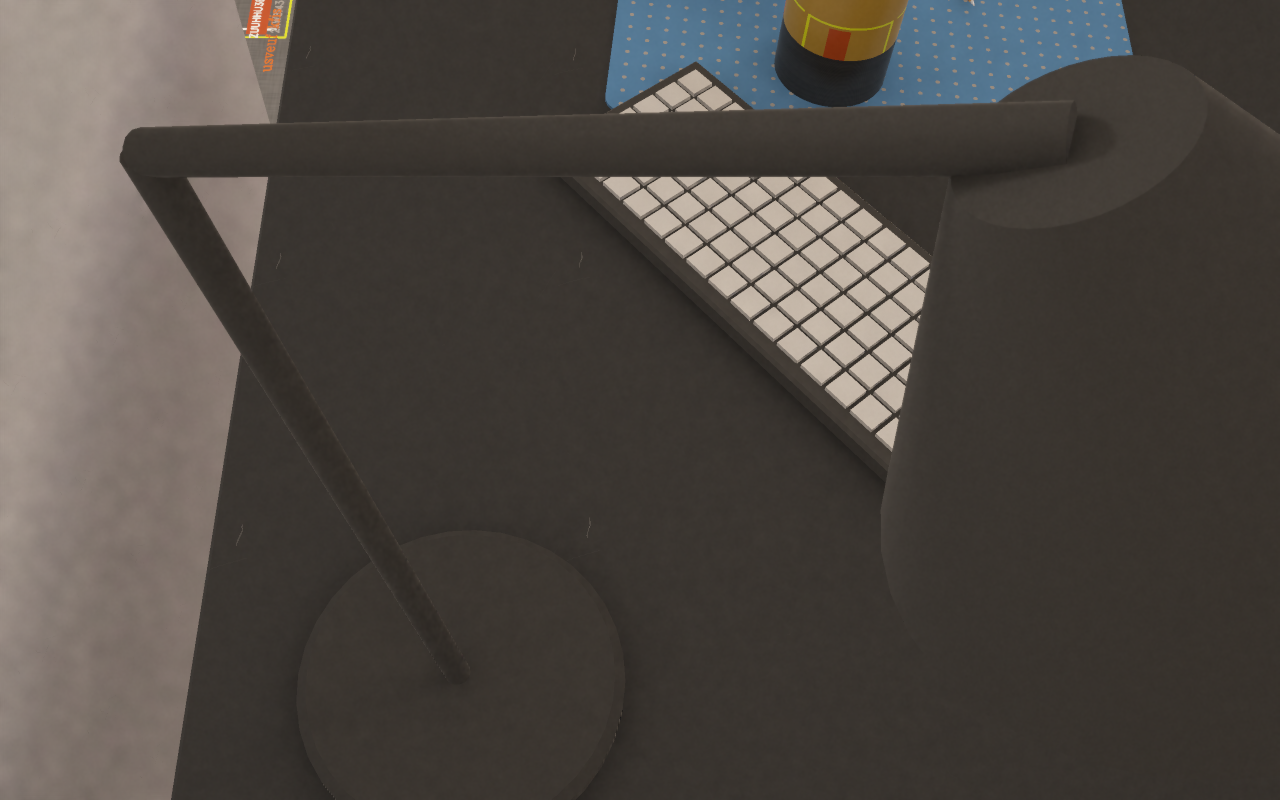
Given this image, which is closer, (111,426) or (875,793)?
(875,793)

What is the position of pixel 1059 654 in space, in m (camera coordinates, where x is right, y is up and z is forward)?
(0.075, -0.046, 0.211)

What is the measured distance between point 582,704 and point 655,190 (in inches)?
12.56

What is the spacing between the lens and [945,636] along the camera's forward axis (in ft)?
0.776

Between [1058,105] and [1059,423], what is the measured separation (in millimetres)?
51

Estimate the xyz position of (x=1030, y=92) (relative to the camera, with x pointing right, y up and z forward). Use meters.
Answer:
(0.067, 0.053, 0.202)

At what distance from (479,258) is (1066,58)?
1.443 feet

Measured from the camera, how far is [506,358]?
0.667 meters

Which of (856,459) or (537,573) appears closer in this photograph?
(537,573)

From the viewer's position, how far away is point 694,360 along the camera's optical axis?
0.674 metres

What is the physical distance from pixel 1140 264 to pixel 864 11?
58.7 centimetres

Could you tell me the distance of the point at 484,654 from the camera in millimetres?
556

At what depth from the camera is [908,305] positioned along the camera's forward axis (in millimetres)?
679

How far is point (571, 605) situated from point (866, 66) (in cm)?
40.8

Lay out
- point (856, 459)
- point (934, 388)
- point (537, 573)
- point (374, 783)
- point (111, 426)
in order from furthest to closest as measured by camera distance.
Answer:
point (111, 426) > point (856, 459) > point (537, 573) > point (374, 783) > point (934, 388)

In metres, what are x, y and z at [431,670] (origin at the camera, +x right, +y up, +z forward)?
(-0.097, -0.126, 0.551)

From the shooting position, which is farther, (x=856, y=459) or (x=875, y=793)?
(x=856, y=459)

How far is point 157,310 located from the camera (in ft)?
2.916

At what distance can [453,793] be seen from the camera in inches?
20.54

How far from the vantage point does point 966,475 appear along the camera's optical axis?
0.699 feet

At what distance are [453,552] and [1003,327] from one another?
428 millimetres

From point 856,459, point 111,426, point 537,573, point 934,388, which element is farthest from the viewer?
point 111,426

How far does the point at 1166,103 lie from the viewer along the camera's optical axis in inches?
7.22
